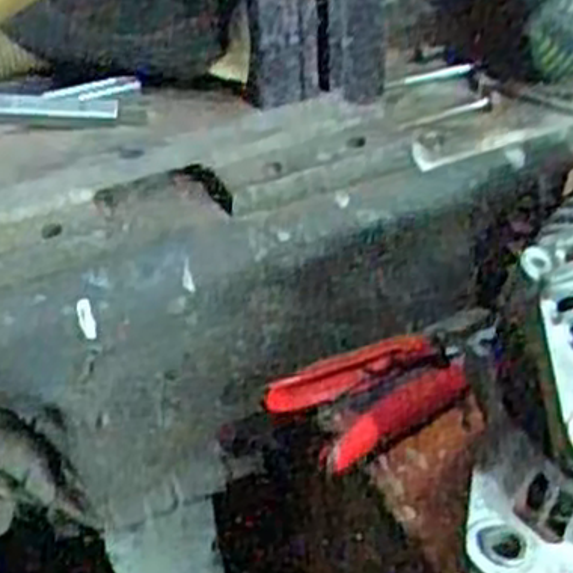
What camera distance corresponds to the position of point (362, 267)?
572 millimetres

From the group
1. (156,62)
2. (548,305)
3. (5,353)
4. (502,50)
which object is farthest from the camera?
(502,50)

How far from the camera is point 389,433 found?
53.8 cm

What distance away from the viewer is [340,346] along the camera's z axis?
579 millimetres

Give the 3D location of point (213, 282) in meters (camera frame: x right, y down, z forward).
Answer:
(-0.034, -0.002, 0.547)

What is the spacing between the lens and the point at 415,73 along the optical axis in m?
0.657

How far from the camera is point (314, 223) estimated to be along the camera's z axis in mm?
566

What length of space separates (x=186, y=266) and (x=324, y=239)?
0.071 m

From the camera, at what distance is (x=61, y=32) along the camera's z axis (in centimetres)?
56.7

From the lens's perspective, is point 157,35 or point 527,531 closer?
point 527,531

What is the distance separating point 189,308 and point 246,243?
0.042 meters

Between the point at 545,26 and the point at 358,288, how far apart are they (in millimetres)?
169

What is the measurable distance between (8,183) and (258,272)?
12.3 cm

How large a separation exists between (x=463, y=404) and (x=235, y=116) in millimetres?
174

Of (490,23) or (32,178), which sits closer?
(32,178)

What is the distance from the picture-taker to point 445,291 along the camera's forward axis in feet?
1.897

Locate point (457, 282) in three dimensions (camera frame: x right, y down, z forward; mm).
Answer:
(84, -2, 578)

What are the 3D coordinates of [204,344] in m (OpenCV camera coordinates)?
(-0.039, 0.028, 0.556)

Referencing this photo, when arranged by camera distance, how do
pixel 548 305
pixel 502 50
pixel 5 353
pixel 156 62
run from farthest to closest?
pixel 502 50, pixel 156 62, pixel 5 353, pixel 548 305

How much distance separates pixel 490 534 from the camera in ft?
1.413

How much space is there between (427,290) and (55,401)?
18.8cm

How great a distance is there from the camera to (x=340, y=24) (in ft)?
1.843

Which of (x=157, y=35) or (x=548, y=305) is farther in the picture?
(x=157, y=35)
